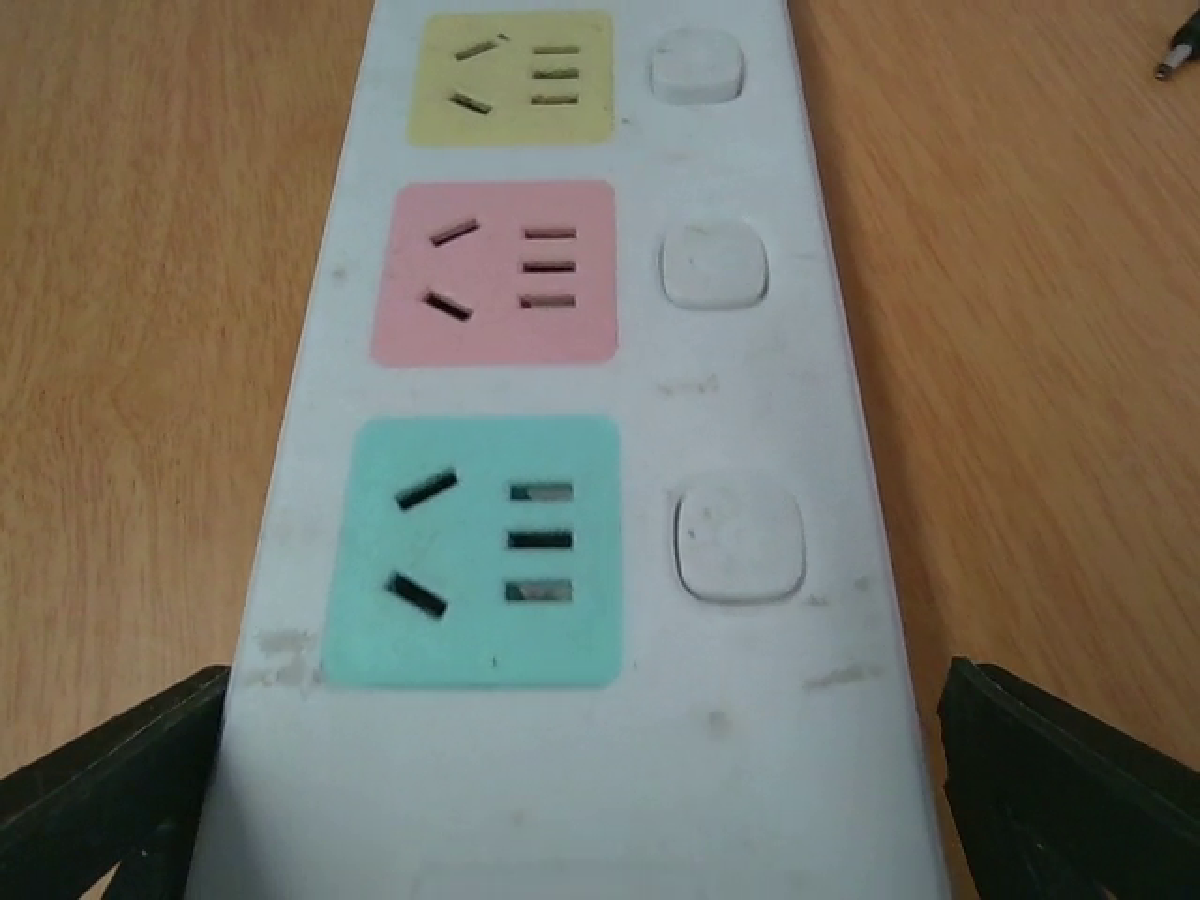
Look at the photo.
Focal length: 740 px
the socket at (477, 576) width (real) ... 3.4 cm
straight-line distance the socket at (477, 576) to the long white plastic power strip at (572, 647) ... 1.4 cm
viewer distance to the long white plastic power strip ... 8.4 cm
the socket at (477, 576) depth estimate ... 8.7 cm
